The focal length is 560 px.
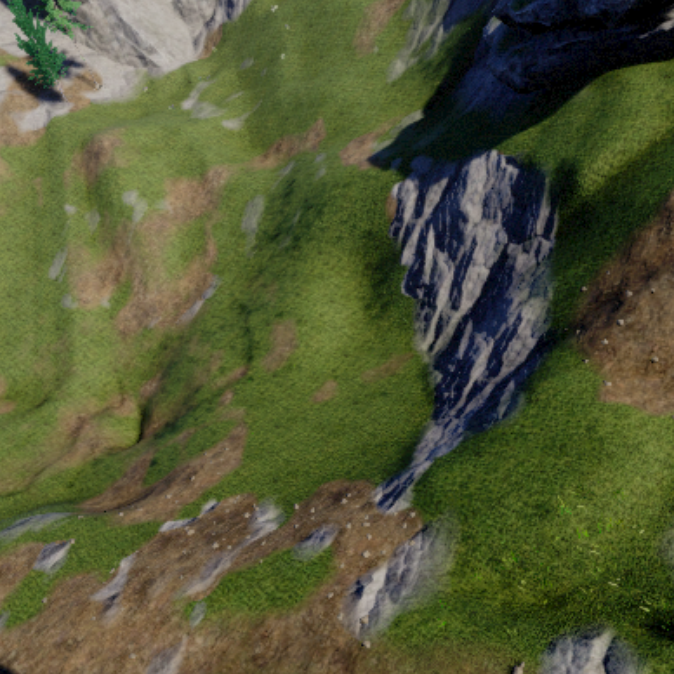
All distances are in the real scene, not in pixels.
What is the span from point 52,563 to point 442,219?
28.5m

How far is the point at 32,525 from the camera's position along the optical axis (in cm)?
2780

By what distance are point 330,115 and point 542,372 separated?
36.3m

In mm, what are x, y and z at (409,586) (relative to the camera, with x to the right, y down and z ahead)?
(2471, 8553, 18024)

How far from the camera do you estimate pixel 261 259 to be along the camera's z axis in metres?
45.9

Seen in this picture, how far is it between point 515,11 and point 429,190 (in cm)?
995

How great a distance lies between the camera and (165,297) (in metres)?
47.9

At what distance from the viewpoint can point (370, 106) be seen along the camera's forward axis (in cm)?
5001

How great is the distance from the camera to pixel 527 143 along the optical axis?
32.2m

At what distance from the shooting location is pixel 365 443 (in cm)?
2799

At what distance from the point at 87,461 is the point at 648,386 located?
3457 centimetres

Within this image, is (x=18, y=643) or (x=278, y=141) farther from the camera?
(x=278, y=141)

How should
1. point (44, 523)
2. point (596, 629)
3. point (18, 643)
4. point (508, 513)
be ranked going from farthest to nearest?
point (44, 523) > point (18, 643) > point (508, 513) > point (596, 629)

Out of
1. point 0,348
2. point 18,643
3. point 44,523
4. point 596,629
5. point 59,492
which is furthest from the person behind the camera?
point 0,348

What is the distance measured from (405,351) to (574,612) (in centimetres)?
1966

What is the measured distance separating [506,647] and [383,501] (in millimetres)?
8360

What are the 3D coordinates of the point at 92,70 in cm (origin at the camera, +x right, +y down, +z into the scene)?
(-2737, -2924, 6702)

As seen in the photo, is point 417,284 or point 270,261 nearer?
point 417,284

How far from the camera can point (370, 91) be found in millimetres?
51278

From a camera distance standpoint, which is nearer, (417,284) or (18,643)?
(18,643)

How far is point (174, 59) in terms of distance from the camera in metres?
69.1

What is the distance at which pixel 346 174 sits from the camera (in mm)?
43127

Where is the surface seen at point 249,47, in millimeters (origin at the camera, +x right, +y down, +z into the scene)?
(-9507, -30568, 65089)
